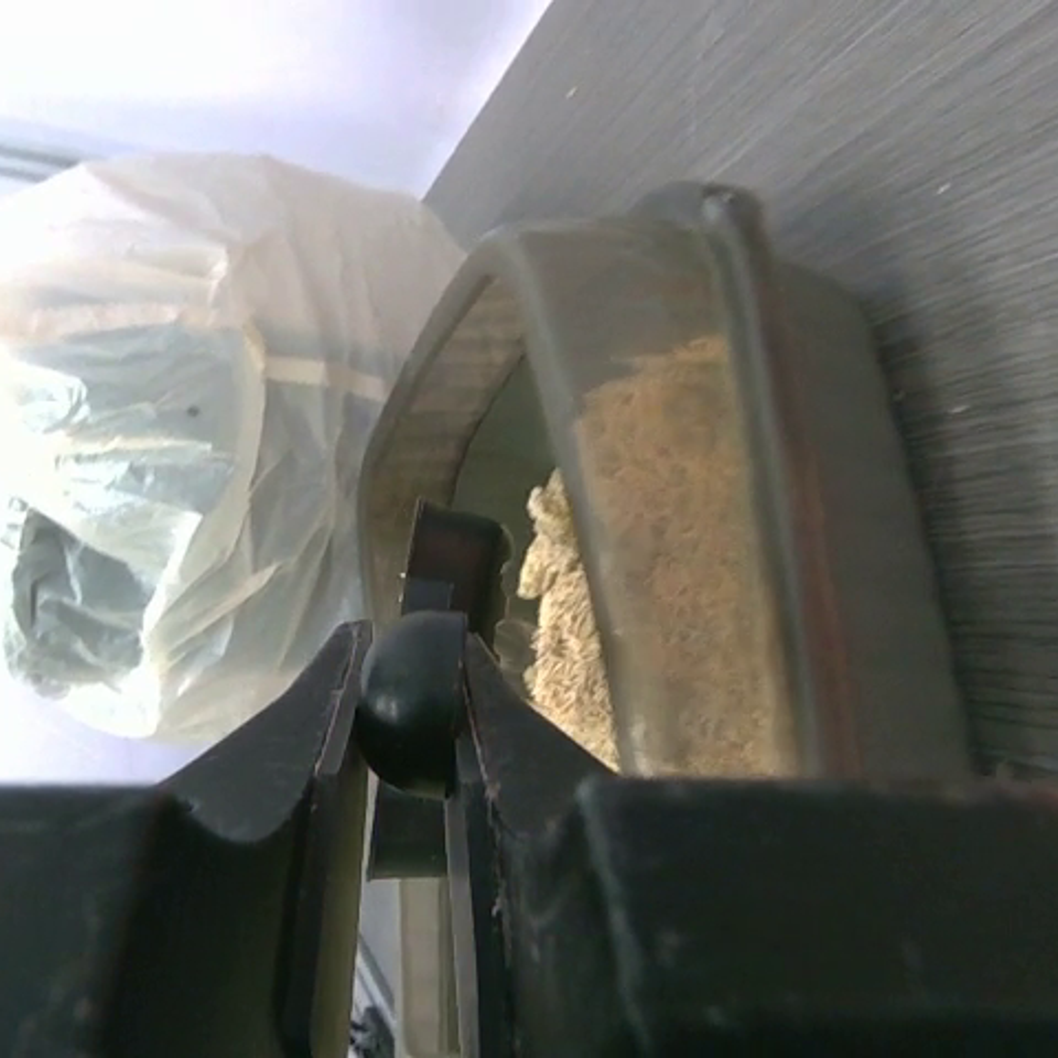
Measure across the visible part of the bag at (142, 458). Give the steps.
True size ≈ 28.9 cm
Edges: (71, 711), (227, 157)
Size in pixels = √((227 − 71)² + (711 − 157)²) = 576 px
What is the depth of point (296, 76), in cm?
70.1
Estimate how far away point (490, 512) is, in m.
0.43
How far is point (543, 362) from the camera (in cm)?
21.9
